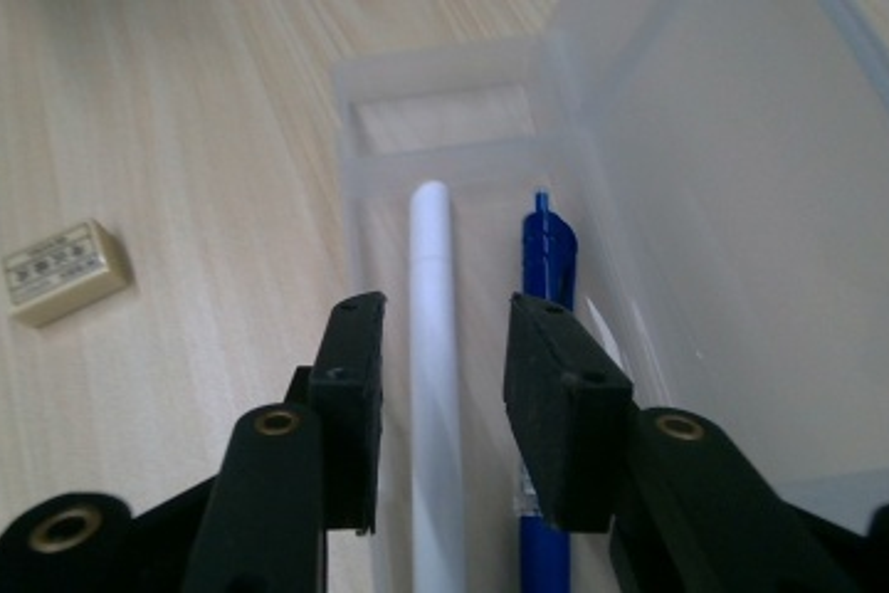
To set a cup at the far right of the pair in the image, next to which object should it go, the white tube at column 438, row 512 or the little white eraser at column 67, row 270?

the white tube

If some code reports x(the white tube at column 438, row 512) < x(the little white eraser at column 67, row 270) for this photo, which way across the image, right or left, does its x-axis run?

left

